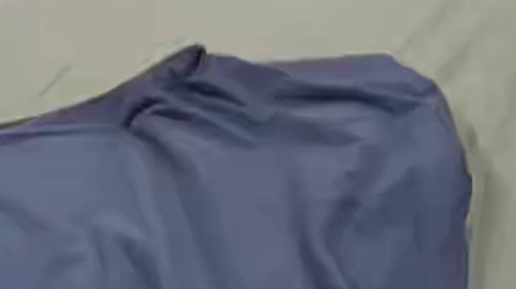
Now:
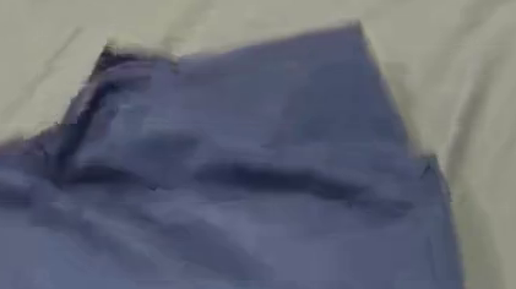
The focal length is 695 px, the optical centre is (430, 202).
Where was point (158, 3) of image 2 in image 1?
hidden
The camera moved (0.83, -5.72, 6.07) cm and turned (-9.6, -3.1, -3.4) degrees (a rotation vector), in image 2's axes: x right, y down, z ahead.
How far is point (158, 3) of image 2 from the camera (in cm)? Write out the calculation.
Match in image 1: hidden, so can't triangulate
Depth by eye ≈ 51.3 cm
